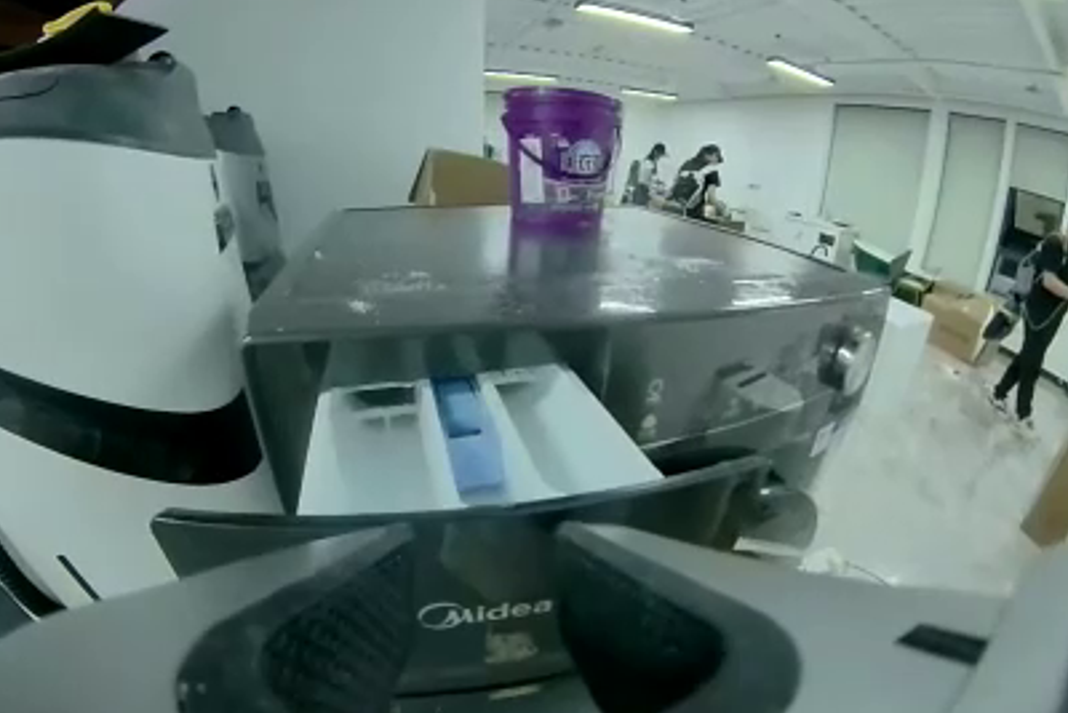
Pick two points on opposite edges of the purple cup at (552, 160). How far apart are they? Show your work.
Actual size ≈ 14.5 cm
Opposite edges: (508, 160), (612, 160)
Apparent size = 612 − 508 = 104 px
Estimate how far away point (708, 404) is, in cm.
27.2
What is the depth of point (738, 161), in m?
5.014
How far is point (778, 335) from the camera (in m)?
0.273
